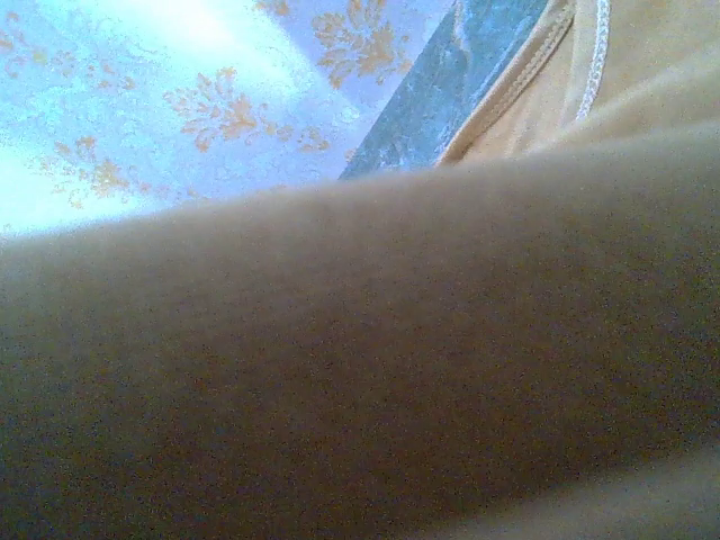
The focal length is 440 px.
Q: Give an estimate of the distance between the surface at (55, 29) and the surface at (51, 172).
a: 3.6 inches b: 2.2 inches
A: a
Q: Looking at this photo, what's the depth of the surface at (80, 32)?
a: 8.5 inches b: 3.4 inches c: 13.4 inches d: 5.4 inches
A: a
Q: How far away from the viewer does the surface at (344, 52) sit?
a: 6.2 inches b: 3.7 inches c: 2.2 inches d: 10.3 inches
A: d
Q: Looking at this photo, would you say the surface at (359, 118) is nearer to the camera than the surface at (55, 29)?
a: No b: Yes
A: a
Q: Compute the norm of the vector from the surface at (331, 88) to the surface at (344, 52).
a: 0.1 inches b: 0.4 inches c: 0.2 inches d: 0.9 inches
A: d
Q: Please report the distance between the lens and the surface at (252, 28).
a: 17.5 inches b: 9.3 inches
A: b
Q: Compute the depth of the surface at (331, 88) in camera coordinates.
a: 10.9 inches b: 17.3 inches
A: a
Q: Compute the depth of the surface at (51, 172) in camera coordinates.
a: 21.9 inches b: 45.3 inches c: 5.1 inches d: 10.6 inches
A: d
